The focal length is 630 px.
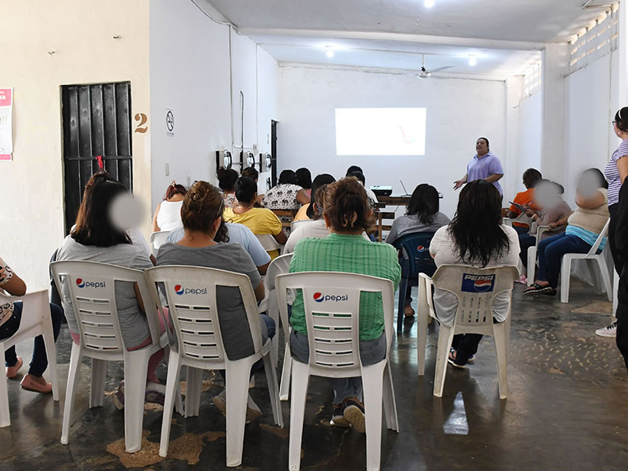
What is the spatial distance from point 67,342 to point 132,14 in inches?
116

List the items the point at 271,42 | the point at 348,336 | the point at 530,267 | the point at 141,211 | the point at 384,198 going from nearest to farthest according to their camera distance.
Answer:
the point at 348,336 < the point at 141,211 < the point at 530,267 < the point at 384,198 < the point at 271,42

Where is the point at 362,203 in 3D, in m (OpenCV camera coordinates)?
(0.20, -0.13, 2.54)

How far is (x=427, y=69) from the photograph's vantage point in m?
11.1

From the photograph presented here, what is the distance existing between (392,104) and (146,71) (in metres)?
6.79

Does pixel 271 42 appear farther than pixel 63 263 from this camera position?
Yes

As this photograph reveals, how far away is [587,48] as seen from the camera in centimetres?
764

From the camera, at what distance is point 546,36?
815 cm

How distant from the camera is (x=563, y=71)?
28.2 feet

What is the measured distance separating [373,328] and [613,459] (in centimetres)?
109

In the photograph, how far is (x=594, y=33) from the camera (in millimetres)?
7378

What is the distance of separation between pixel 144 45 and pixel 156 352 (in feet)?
11.4

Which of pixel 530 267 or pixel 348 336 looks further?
pixel 530 267

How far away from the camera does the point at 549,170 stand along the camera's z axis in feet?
28.8

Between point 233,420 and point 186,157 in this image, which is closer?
point 233,420

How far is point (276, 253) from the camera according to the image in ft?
13.5

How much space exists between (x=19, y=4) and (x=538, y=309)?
531 centimetres

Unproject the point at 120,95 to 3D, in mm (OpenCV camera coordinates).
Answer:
(-1735, -1253, 5553)

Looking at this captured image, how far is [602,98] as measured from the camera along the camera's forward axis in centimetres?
704

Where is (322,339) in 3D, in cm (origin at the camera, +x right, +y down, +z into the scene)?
(3, 41, 245)

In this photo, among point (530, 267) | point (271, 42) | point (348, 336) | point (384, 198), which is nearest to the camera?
point (348, 336)

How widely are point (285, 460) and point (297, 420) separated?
0.23 metres

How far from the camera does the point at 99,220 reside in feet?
8.86
